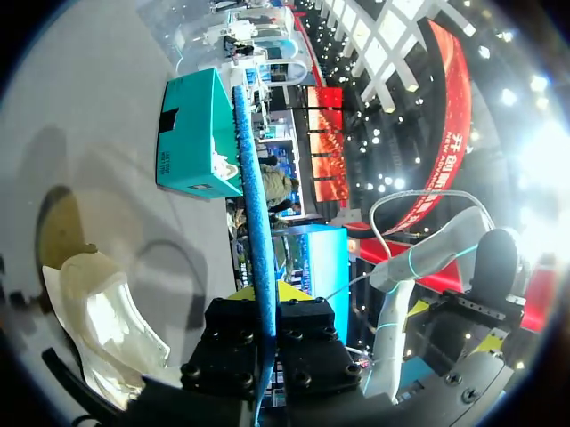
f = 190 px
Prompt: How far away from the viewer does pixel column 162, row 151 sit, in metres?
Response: Estimated at 0.349 m.

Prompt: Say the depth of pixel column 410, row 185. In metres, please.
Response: The depth is 4.101 m.

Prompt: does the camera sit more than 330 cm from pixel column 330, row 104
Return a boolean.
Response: True

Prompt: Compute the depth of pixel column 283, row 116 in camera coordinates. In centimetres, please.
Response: Depth: 662.2 cm.

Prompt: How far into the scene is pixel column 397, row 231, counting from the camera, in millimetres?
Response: The camera is 4873 mm from pixel column 397, row 231.

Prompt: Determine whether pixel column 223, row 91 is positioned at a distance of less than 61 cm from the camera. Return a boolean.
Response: True

